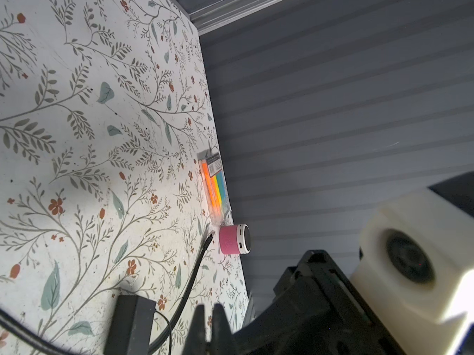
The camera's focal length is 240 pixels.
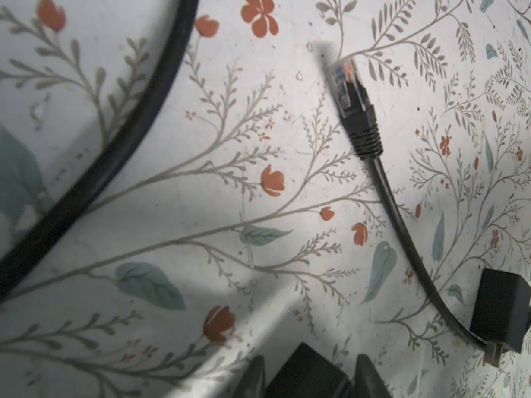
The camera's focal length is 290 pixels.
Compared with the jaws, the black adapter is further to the right in the image.
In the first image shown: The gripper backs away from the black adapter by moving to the right.
